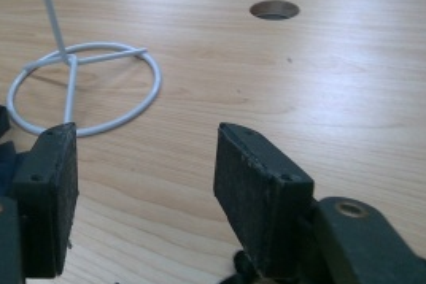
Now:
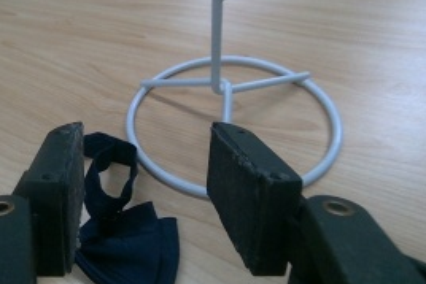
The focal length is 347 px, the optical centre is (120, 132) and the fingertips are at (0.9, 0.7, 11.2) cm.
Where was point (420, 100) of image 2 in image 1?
[219, 61]
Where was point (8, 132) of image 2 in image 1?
out of view
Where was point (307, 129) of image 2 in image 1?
[139, 87]
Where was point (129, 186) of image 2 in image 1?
out of view
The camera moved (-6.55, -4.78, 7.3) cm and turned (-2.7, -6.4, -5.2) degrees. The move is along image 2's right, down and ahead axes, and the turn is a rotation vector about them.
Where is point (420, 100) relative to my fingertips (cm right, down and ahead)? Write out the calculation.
Match in image 1: (219, 61)
Lens distortion: small
Without the rotation = (219, 61) rotated by (2.7, 6.4, 5.2) degrees = (271, 52)
Shift in x = 271 - 420 = -149 px
Pixels from centre = 271 - 120 = 151 px
Depth = (focal length · move right - pixels from centre · move ahead) / shift = (347 · (-6.55) - 151 · 7.3) / (-149) = (-2272.85 - 1102.3) / (-149) = -3375.15 / (-149) = 22.7 cm
Right of the camera ≈ 19.9 cm
Down from the camera ≈ -2.1 cm
Offset = (right, down, depth) - fingertips = (19.9, -2.1, 22.7) - (0.9, 0.7, 11.2) = (19.0, -2.8, 11.5) cm
If I closed now, would that point be between the fingertips? no
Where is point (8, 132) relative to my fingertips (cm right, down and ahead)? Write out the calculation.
Match in image 1: out of view, so can't triangulate
Estimated depth ≈ 25.9 cm
Right of the camera = (x - centre x) · depth / focal length = (8 - 120) · 25.9 / 347 = -8.4 cm
Down from the camera = (y - centre y) · depth / focal length = (132 - 132) · 25.9 / 347 = 0.0 cm
Offset = (right, down, depth) - fingertips = (-8.4, 0.0, 25.9) - (0.9, 0.7, 11.2) = (-9.3, -0.7, 14.7) cm
If I closed now, would that point be between the fingertips? no
